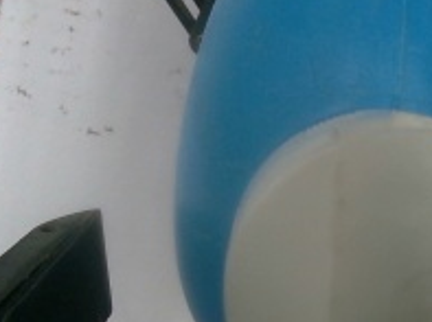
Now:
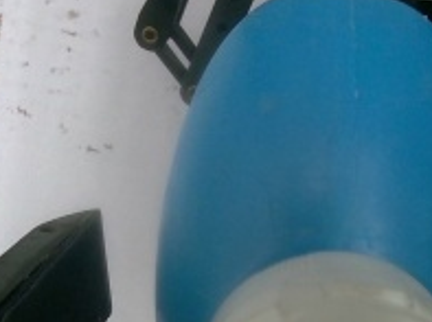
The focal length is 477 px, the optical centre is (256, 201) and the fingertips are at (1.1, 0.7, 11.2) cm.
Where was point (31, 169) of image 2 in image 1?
[30, 151]
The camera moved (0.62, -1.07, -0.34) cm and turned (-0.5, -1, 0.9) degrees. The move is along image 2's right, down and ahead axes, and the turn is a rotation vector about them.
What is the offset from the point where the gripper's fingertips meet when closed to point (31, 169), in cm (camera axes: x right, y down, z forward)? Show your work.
Match in image 1: (30, 151)
Lens distortion: small
With the camera's turn undone = (30, 151) rotated by (0.5, 1, -0.9) degrees = (39, 151)
Shift in y = 151 - 169 = -18 px
Pixels from centre = 151 - 201 = -50 px
Depth = (focal length × move down - pixels from centre × move ahead) / shift = (477 × (-1.07) - (-50) × (-0.34)) / (-18) = (-510.39 - 17) / (-18) = -527.39 / (-18) = 29.3 cm
Right of the camera = (x - centre x) × depth / focal length = (31 - 256) × 29.3 / 477 = -13.8 cm
Down from the camera = (y - centre y) × depth / focal length = (169 - 201) × 29.3 / 477 = -2.0 cm
From the fingertips = (right, down, depth) - fingertips = (-13.8, -2.0, 29.3) - (1.1, 0.7, 11.2) = (-14.9, -2.7, 18.1) cm
Would the fingertips close on that exact spot? no
